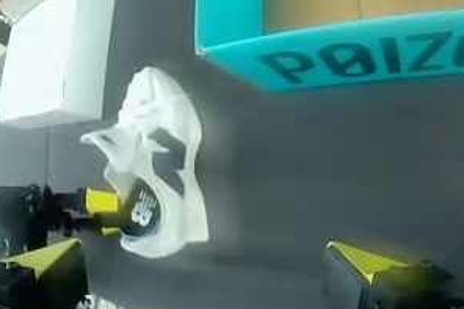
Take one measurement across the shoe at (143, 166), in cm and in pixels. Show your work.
True size ~ 14.1 cm
Edge pixels: (109, 180), (200, 145)
Size in the image = sqrt((200 - 109)**2 + (180 - 145)**2) = 97 px
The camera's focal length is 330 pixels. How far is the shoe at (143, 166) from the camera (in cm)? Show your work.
Distance from the camera = focal length * true size / size in the image = 330 * 14.1 / 97 = 48.0 cm
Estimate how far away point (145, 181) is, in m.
0.424
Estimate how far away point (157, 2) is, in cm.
59.2
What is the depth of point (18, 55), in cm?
73.9
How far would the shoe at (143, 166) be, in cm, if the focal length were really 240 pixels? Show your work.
Distance from the camera = focal length * true size / size in the image = 240 * 14.1 / 97 = 34.9 cm
